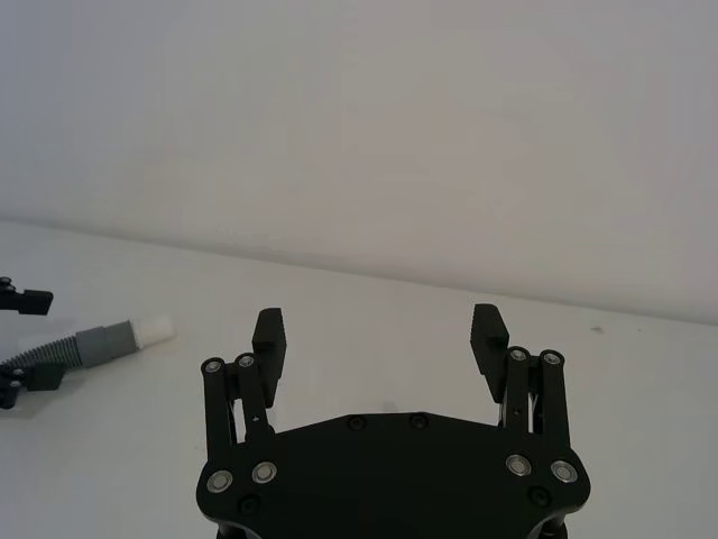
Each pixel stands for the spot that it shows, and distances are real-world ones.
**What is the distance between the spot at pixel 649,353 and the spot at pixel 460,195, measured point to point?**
Close to 0.204 meters.

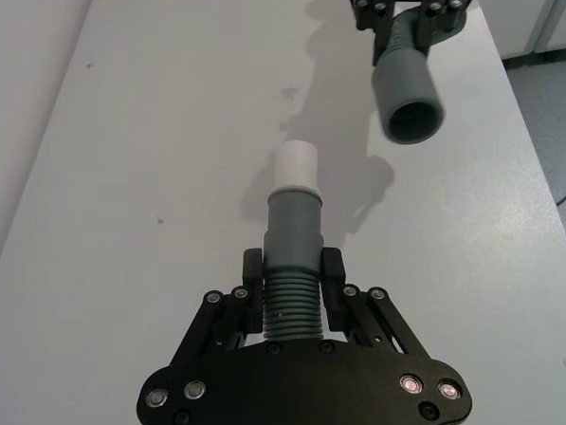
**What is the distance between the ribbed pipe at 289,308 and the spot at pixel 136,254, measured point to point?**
Close to 0.230 meters.

